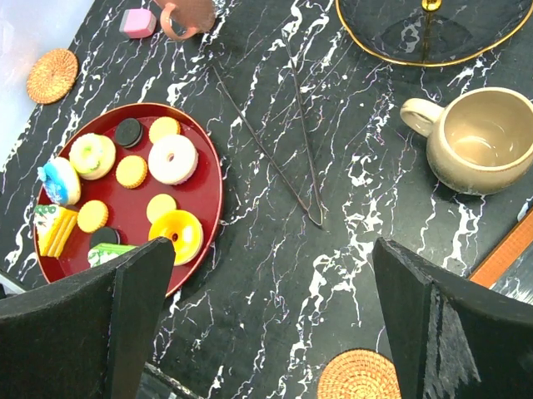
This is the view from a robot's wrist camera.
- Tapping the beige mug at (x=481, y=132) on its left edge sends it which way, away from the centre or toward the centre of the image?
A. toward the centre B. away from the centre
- B
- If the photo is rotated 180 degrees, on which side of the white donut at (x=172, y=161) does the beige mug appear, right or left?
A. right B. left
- B
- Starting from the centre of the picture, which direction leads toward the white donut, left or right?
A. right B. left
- B
